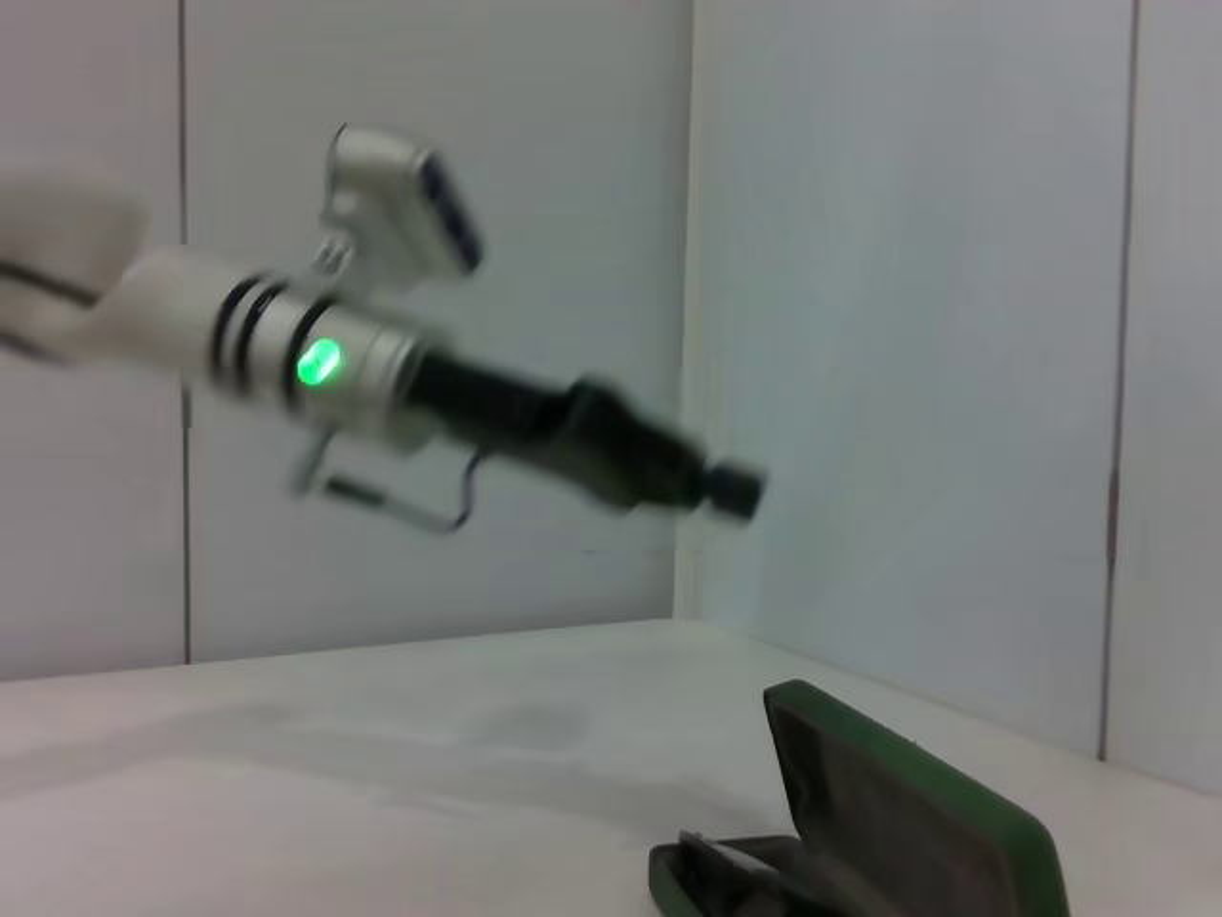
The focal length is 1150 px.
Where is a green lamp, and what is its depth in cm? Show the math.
Position in the image: (319, 362)
Opposite edges: (300, 381), (337, 344)
Size in pixels = √((337 - 300)² + (381 - 344)²) = 52 px
True size ≈ 2.0 cm
Distance = focal length × true size / size in pixels = 1150 × 2.0 / 52 = 44.2 cm
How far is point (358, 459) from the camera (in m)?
0.821
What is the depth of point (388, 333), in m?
0.442
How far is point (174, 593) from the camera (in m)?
0.772
